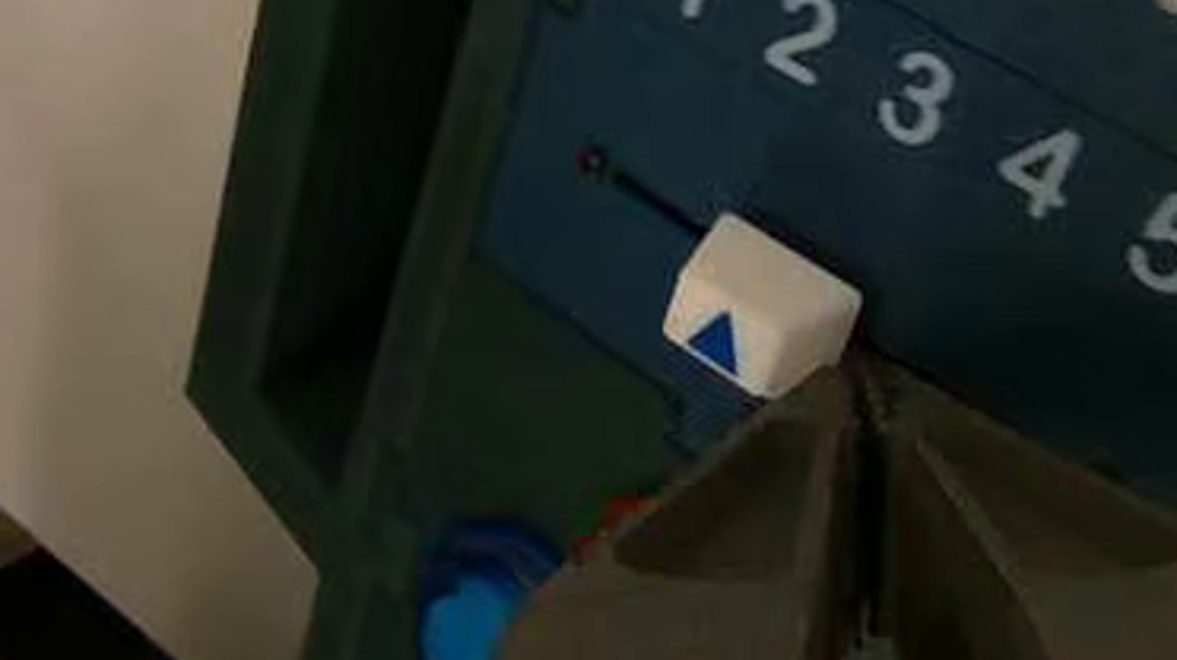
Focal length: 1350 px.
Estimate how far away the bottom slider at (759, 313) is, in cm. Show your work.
Physical size ≈ 1.5 cm
Endpoints: (720, 372), (798, 256)
Apparent size = √((798 − 720)² + (372 − 256)²) = 140 px
Distance = focal length × physical size ÷ apparent size = 1350 × 1.5 ÷ 140 = 14.5 cm
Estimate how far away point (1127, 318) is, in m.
0.134
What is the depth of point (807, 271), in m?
0.145
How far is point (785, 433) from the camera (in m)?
0.100
